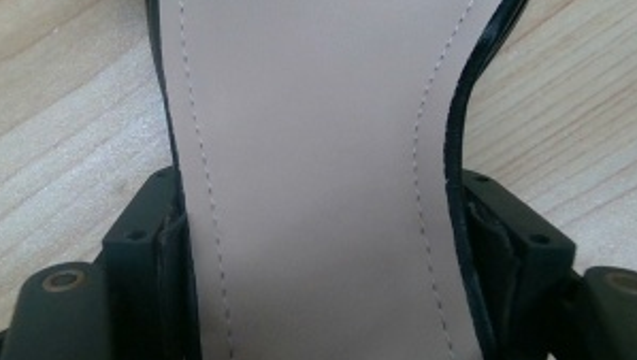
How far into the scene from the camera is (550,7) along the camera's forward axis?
115 mm

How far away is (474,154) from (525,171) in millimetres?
13

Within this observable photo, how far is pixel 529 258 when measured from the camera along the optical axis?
0.076 meters

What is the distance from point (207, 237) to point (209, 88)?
28 mm

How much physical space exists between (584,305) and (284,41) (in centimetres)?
6.6

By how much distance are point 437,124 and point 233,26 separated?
42mm

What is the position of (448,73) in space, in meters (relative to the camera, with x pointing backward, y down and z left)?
(-0.088, -0.019, -0.024)

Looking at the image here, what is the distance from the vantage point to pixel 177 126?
84 millimetres

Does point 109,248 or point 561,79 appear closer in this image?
point 109,248

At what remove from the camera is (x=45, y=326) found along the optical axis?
6.0 centimetres

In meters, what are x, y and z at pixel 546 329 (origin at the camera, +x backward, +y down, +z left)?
(-0.079, 0.025, -0.039)

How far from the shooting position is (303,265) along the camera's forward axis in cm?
8.0

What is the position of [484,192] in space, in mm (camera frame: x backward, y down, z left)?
(-91, 3, -32)

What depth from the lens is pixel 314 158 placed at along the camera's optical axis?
0.274 feet

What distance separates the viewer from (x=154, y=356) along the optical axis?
0.077 meters

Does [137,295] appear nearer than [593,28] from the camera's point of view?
Yes

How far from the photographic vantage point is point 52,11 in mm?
104

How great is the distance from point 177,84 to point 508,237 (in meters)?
0.065

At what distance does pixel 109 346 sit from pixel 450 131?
2.60 inches

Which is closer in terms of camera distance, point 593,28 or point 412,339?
point 412,339

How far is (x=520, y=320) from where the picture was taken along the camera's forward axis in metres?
0.079
